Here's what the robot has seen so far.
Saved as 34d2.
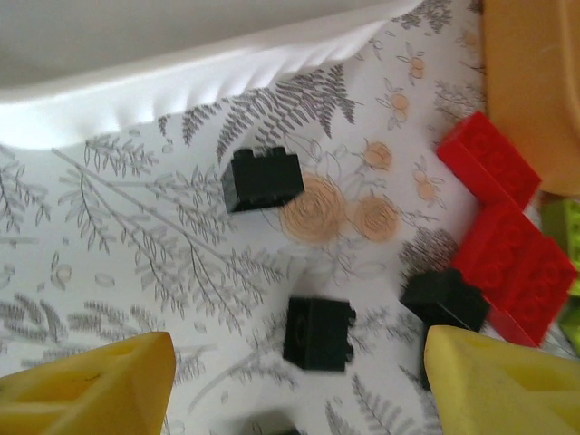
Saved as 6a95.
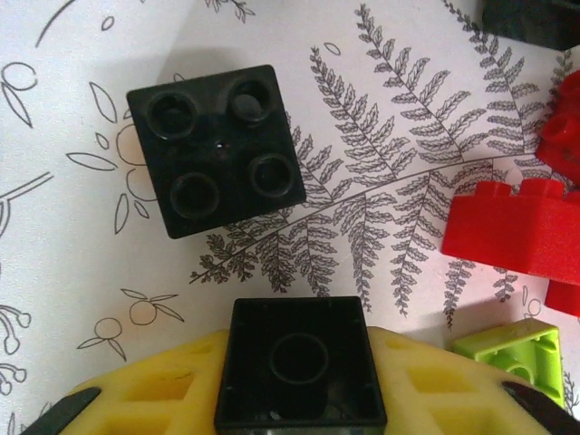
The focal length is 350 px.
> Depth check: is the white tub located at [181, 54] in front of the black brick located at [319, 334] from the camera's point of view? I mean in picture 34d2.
Yes
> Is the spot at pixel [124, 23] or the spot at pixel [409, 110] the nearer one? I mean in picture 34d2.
The spot at pixel [124, 23]
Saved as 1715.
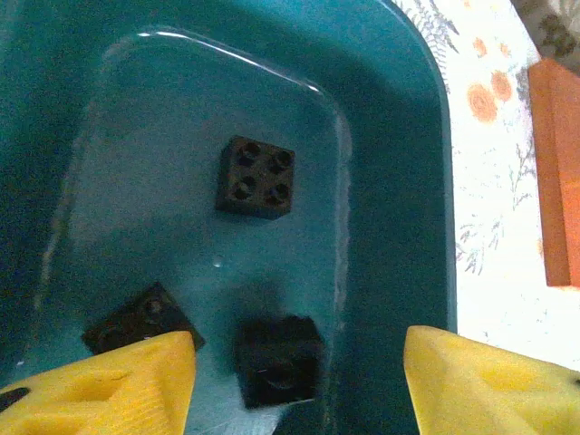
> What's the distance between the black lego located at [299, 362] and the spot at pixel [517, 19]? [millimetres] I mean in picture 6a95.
110mm
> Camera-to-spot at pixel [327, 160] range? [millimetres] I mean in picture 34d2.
205mm
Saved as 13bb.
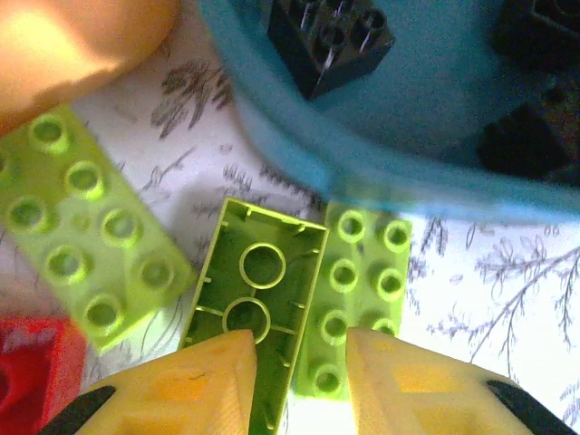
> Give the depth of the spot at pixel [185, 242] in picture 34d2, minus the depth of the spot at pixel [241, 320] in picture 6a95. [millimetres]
84mm
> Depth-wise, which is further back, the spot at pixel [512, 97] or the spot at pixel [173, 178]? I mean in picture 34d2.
The spot at pixel [512, 97]
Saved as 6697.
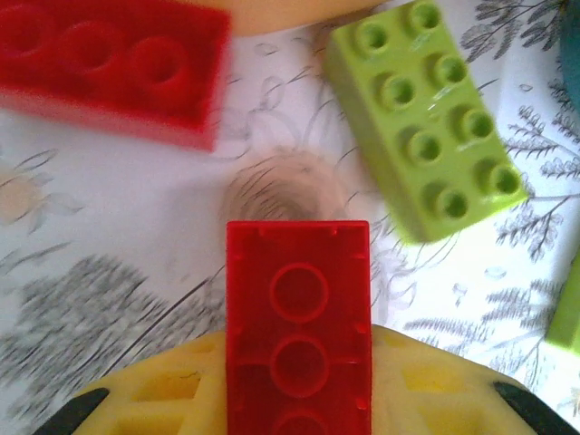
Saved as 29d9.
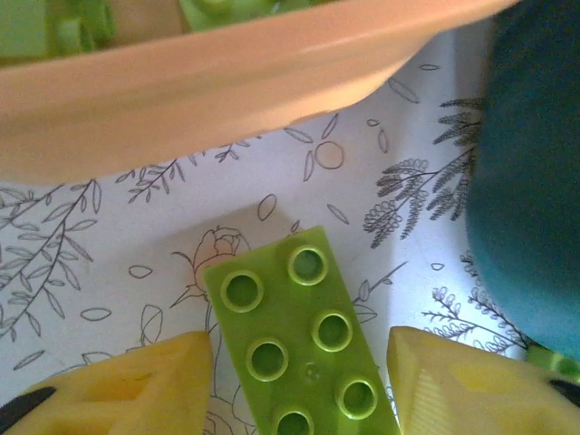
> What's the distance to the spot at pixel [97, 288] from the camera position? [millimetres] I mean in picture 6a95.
88mm
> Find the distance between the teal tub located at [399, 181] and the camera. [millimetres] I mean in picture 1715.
174mm
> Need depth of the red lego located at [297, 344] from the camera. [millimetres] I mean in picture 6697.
72mm
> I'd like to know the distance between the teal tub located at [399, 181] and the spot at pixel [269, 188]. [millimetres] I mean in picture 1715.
64mm
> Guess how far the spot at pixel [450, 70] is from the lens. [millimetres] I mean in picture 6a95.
109mm
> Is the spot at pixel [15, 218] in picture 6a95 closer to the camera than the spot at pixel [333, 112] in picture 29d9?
Yes
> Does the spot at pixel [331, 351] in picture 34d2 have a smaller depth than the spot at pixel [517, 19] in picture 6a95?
No
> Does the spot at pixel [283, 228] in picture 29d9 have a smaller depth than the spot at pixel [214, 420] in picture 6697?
No
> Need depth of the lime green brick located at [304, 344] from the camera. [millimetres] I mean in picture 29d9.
82mm
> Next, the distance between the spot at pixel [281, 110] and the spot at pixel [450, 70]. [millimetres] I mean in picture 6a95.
65mm
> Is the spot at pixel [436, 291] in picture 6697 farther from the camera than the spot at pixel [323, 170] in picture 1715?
No
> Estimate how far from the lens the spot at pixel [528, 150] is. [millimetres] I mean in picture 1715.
313mm
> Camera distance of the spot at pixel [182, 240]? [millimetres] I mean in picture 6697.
103mm
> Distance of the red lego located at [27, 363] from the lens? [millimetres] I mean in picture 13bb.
88mm
